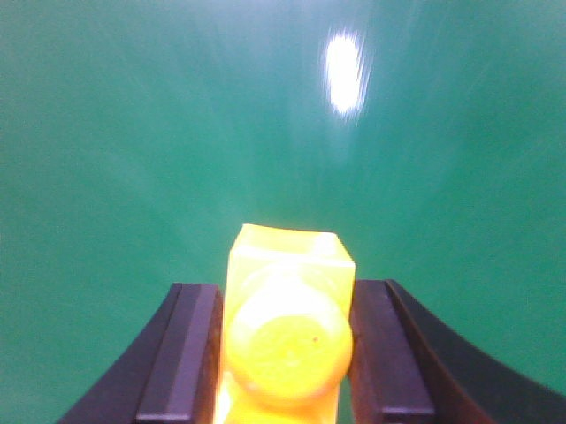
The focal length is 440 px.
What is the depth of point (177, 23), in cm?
21.7
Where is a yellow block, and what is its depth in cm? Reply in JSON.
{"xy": [286, 351], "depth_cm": 9.5}
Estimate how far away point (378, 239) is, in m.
0.216
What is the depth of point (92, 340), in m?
0.210
